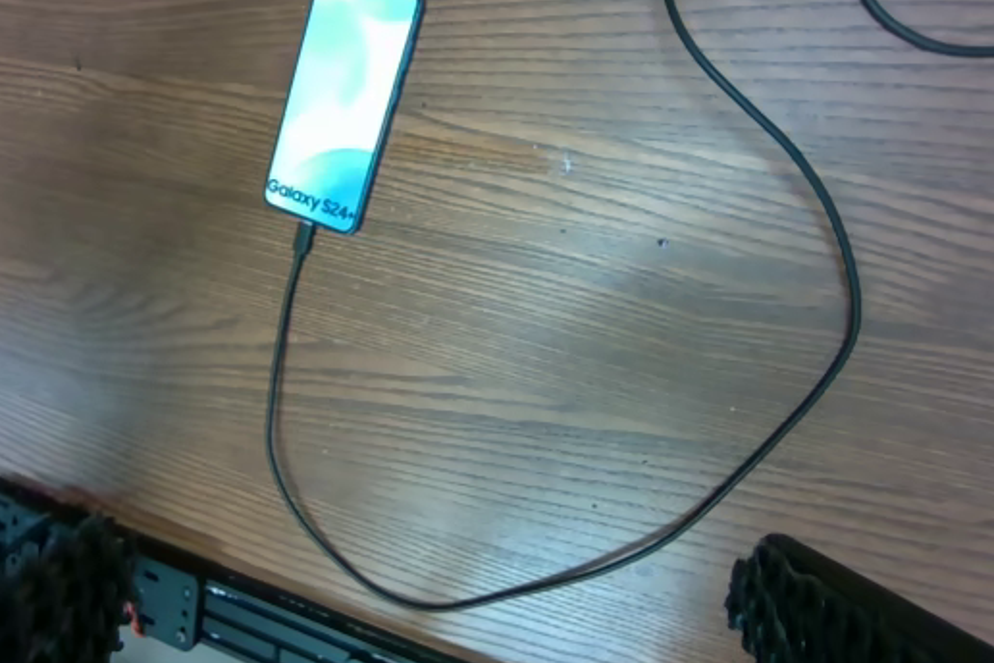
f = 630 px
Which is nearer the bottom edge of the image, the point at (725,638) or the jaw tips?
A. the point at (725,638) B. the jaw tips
A
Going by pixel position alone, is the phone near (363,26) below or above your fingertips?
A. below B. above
B
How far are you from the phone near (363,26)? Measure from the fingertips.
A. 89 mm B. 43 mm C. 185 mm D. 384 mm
D
